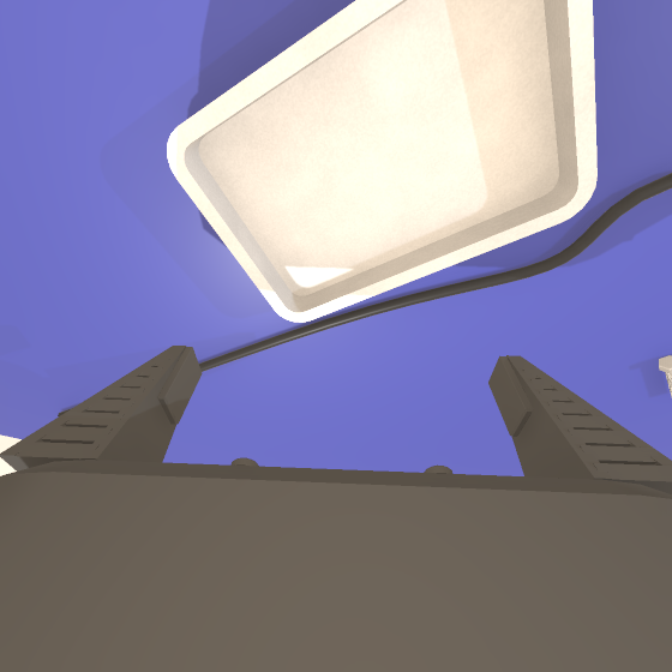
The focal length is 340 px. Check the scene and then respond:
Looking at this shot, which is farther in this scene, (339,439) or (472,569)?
(339,439)

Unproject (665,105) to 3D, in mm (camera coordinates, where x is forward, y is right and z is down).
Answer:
(104, 101, -71)

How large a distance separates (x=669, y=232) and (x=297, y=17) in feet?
0.492

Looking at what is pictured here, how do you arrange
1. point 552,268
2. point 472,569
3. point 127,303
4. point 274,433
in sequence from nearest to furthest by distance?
1. point 472,569
2. point 552,268
3. point 127,303
4. point 274,433

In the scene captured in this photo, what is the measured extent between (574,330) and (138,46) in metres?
0.199

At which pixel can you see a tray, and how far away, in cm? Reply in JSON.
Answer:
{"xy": [396, 145], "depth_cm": 11.1}

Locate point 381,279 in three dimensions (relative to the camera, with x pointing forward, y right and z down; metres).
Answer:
(0.130, 0.017, -0.022)

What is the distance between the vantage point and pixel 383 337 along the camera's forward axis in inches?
6.59

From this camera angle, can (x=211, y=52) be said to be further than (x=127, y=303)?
No

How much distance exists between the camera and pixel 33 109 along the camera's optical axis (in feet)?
0.368

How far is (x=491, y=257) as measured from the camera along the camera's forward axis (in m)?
0.138

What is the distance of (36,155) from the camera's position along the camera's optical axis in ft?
0.397

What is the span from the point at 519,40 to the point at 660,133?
0.058 m

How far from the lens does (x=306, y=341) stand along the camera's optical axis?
171mm

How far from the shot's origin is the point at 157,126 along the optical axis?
0.373 ft

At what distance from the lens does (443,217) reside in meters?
0.126

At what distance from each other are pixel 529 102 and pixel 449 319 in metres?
0.085

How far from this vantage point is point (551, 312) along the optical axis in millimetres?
154
